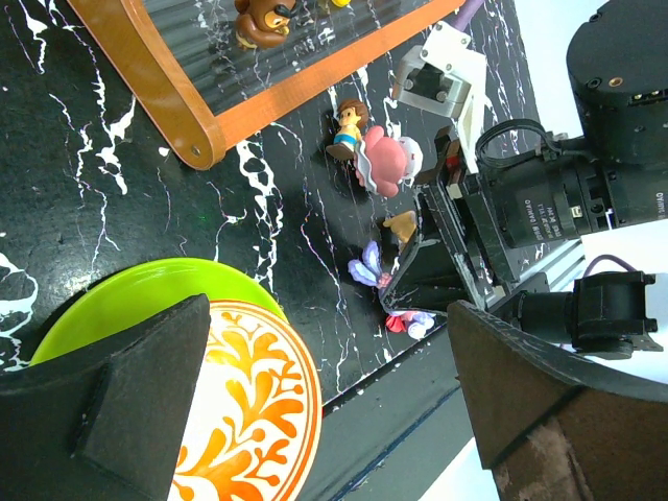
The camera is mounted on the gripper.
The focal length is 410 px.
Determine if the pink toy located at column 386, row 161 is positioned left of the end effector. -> no
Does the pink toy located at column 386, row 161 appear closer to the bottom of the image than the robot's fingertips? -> no
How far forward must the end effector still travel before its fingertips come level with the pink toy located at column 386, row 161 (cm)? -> 19.1
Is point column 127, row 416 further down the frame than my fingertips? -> yes
